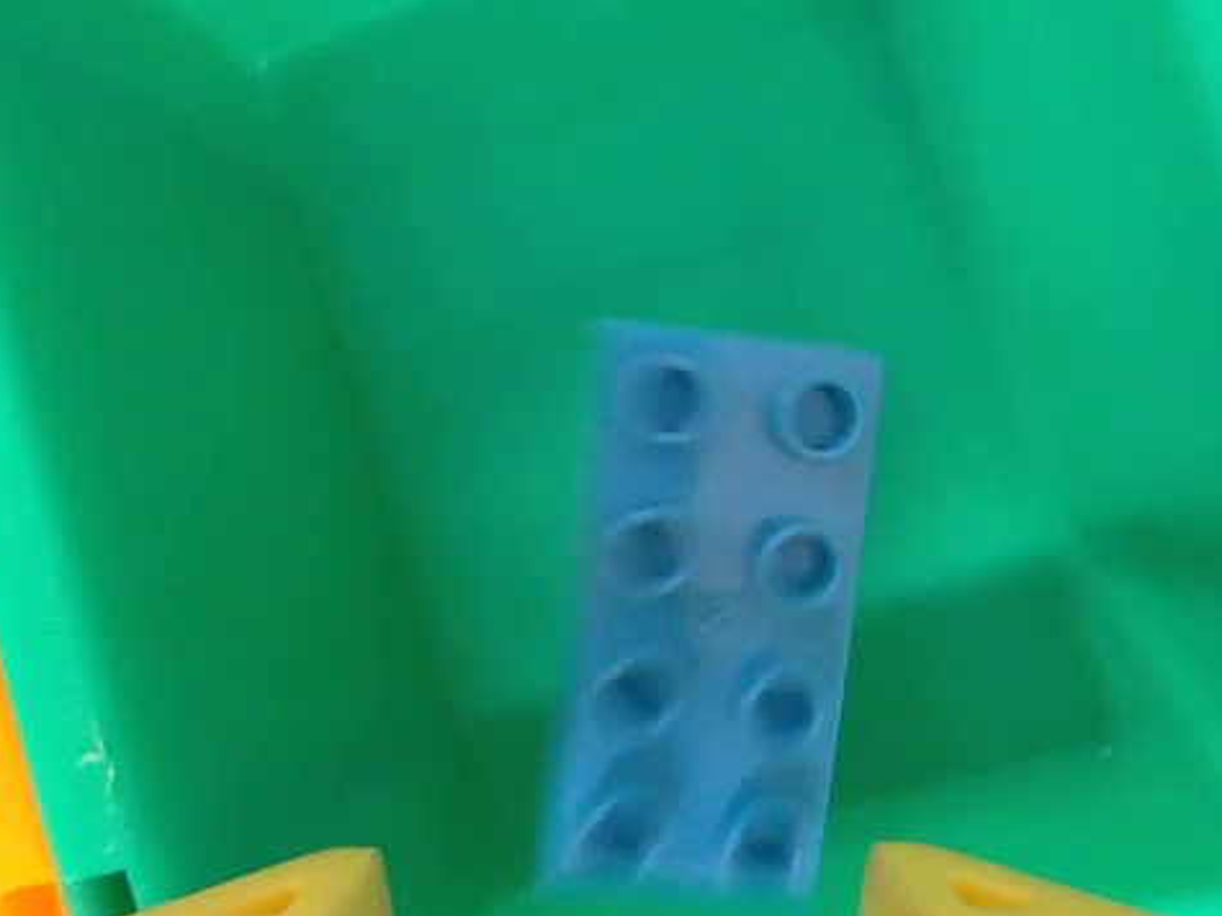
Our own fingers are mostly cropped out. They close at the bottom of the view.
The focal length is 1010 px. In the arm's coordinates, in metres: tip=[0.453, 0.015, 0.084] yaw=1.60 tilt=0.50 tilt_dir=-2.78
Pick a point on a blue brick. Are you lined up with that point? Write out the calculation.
Blue brick: pixel (708, 605)
Spot straight below the gripper: (672, 792)
Gap right in the picture ≈ 0.005 m
Gap up in the picture ≈ 0.024 m
Picture right, in the arm's axes = (cos(yaw), sin(yaw)) = (cos(1.60), sin(1.60)) = (-0.029, 1.000)
Picture up, in the arm's axes = (-sin(yaw), cos(yaw)) = (-1.000, -0.029)
Move = gap right · picture right + gap up · picture up = 0.005 · (-0.029, 1.000) + 0.024 · (-1.000, -0.029) = (-0.024, 0.004) m
New position = tip + move = (0.453, 0.015) + (-0.024, 0.004) = (0.429, 0.019) m
Length of the move = √((-0.024)² + 0.004²) = 0.024 m
Lined up (within 0.02 m)? 0.024 ≥ 0.02, so no
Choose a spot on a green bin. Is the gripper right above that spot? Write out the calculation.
Green bin: pixel (129, 412)
Spot straight below the gripper: (672, 792)
Gap right in the picture ≈ -0.052 m
Gap up in the picture ≈ 0.047 m
Picture right, in the arm's axes = (cos(yaw), sin(yaw)) = (cos(1.60), sin(1.60)) = (-0.029, 1.000)
Picture up, in the arm's axes = (-sin(yaw), cos(yaw)) = (-1.000, -0.029)
Move = gap right · picture right + gap up · picture up = -0.052 · (-0.029, 1.000) + 0.047 · (-1.000, -0.029) = (-0.045, -0.053) m
New position = tip + move = (0.453, 0.015) + (-0.045, -0.053) = (0.408, -0.038) m
Length of the move = √((-0.045)² + (-0.053)²) = 0.070 m
Lined up (within 0.02 m)? 0.070 ≥ 0.02, so no
